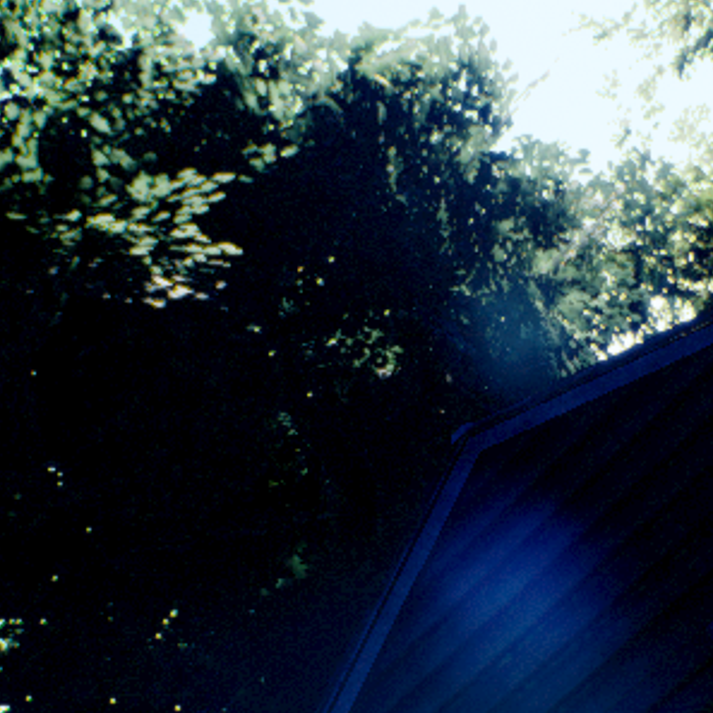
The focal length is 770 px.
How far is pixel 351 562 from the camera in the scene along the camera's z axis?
21.9m

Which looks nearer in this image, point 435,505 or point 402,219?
point 435,505

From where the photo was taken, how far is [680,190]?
87.4 feet

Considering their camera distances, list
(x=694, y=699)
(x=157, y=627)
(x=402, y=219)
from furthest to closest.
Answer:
(x=157, y=627) > (x=402, y=219) > (x=694, y=699)

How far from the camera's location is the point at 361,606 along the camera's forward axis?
21.6m

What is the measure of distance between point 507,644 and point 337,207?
1506 centimetres

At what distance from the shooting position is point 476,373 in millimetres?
27532

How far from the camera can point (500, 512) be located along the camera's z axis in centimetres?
603

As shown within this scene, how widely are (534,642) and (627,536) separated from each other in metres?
1.14

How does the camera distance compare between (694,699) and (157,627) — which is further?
(157,627)

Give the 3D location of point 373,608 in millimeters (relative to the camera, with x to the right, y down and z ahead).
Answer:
(145, 1928, 5796)

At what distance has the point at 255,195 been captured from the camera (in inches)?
761

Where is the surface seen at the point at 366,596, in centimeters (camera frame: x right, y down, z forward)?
(34, 680, 2154)

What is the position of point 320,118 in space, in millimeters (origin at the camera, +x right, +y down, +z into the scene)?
(-590, -5179, 18263)

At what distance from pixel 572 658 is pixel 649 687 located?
0.62 m

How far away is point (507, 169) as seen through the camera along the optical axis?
758 inches

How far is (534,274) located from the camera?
20.1 m

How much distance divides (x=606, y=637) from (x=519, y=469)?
1477 millimetres

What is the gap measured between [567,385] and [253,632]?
1703 cm

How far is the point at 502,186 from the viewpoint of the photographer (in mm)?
19041

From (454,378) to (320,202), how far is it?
823 cm

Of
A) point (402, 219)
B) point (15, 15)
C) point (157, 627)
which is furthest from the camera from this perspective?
point (157, 627)
